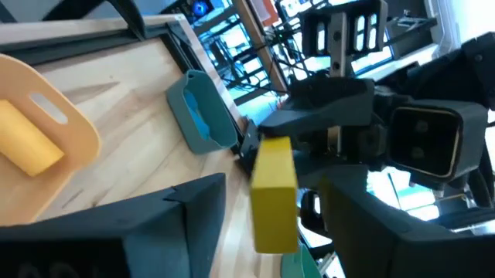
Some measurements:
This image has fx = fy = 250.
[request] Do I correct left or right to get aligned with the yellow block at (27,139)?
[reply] left
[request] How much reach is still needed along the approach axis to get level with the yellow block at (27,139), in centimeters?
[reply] 8.9
